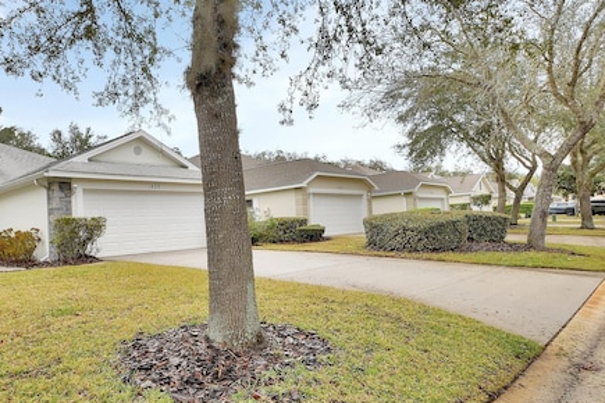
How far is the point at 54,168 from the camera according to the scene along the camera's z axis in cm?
1105

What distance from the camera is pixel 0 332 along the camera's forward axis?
4.02 m

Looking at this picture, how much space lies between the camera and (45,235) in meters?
11.2

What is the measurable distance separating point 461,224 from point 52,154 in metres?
32.4

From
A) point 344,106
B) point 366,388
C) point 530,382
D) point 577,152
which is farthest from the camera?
point 577,152

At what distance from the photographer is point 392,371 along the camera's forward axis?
334 cm

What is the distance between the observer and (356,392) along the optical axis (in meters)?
2.91

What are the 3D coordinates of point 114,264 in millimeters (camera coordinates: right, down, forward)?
(-4765, 1607, 9926)

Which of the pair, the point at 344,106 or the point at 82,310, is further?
the point at 344,106

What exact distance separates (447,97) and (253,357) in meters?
16.1

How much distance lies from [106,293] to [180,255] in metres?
6.56

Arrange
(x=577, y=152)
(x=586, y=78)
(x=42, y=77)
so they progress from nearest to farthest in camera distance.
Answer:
(x=42, y=77)
(x=586, y=78)
(x=577, y=152)

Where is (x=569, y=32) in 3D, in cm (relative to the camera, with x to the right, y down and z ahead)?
(663, -420, 1136)

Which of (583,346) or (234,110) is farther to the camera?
(583,346)

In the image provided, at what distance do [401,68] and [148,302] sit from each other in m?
9.19

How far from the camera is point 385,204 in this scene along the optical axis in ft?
95.5

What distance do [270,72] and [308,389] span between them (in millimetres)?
4822

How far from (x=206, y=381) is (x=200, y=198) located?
12.5 metres

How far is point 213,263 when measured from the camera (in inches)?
131

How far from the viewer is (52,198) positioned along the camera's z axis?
1117 cm

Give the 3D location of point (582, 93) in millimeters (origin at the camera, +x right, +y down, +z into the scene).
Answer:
(9349, -3582, 15197)

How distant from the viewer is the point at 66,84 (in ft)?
19.0

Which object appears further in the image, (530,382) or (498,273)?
(498,273)
